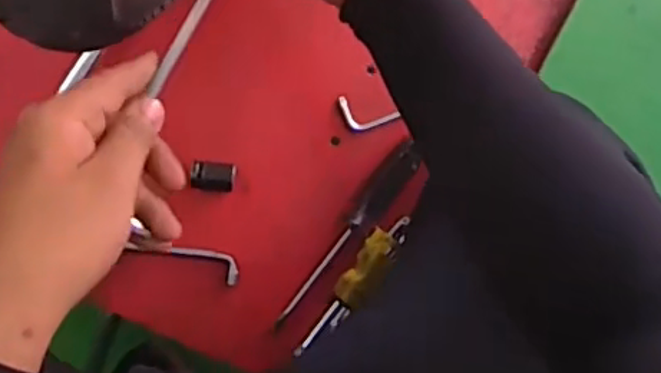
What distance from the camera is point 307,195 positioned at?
2.420ft

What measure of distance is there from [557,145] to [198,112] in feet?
1.290

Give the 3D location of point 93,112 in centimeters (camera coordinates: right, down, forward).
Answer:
(-11.2, -3.5, 38.0)

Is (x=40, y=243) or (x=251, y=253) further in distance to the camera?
(x=251, y=253)

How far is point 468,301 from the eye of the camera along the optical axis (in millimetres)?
537

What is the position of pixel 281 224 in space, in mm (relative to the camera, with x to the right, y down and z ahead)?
(-45, 35, 734)

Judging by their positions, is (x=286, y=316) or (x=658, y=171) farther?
(x=658, y=171)

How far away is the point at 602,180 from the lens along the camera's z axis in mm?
398

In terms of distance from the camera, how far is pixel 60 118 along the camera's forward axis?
1.199 ft

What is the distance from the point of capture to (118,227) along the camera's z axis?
0.366 m

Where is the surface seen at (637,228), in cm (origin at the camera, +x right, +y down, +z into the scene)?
(15.0, 2.1, 38.8)

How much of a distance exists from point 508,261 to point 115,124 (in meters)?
0.221

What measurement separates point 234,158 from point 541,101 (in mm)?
367

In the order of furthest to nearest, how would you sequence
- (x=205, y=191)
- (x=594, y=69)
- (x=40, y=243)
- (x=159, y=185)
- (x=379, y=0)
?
(x=594, y=69) → (x=205, y=191) → (x=379, y=0) → (x=159, y=185) → (x=40, y=243)

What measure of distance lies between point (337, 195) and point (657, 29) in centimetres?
47.1

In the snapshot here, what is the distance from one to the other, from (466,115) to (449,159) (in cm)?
3.0

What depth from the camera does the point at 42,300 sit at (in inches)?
13.50

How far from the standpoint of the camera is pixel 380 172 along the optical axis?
73.8 centimetres

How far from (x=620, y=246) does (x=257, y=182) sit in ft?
1.320

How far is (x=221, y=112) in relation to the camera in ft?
2.387

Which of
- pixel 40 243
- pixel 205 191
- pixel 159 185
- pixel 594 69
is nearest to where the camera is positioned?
pixel 40 243

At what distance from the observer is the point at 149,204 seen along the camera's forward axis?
1.328ft

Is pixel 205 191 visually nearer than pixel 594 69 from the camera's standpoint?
Yes
